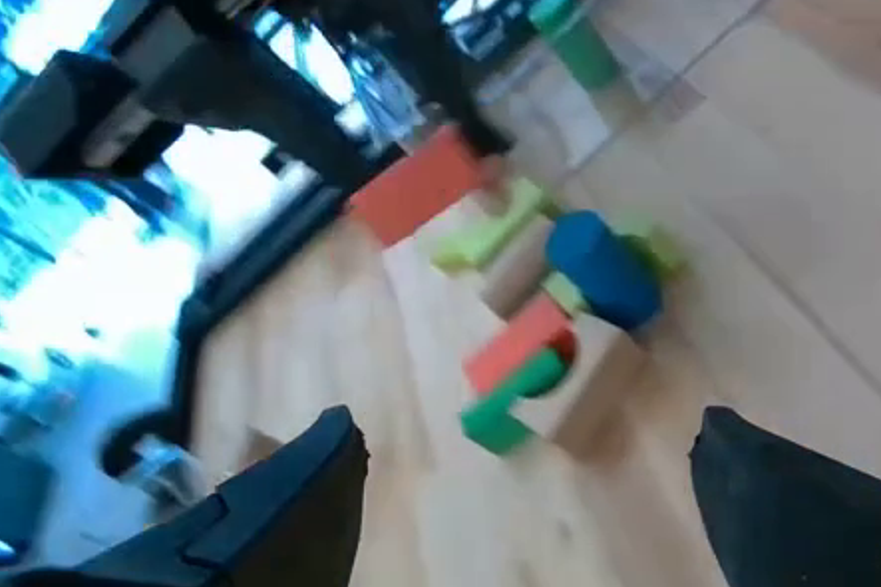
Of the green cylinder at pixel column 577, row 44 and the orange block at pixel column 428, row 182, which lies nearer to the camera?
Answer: The orange block
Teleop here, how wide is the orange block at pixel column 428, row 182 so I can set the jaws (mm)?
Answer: Approximately 15 mm
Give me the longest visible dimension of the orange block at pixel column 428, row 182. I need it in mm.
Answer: Approximately 29 mm
